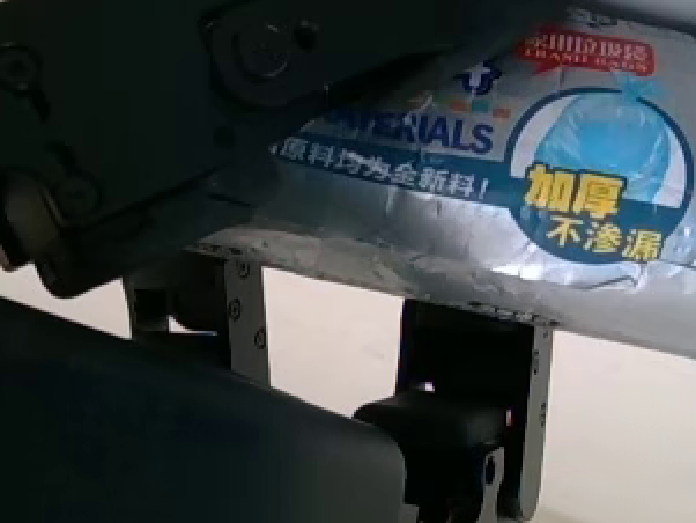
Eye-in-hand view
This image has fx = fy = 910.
- What's the as-the-crow-flies distance from the roll at pixel <627, 188> to pixel <190, 21>? A rough figure will do.
- 5 centimeters.
- camera to pixel <567, 183> distance pls
A rough figure will do.
- 11 centimeters.
- What's the as-the-crow-flies distance from pixel <264, 40> to pixel <690, 190>? A rough figure will do.
- 5 centimeters.
- Farther one, pixel <264, 40> or pixel <530, 119>?
- Pixel <530, 119>.
- Which has the larger distance to the camera, pixel <109, 35> or pixel <563, 158>?
- Pixel <563, 158>.
- how far apart pixel <109, 35> and pixel <563, 158>
A rough figure will do.
- 5 centimeters.
- Is the roll at pixel <627, 188> nearer the camera than pixel <190, 21>, or is it the reverse?
- Pixel <190, 21>.
- Checking: how far is pixel <690, 190> from my camera right now? A rough figure will do.
- 11 centimeters.
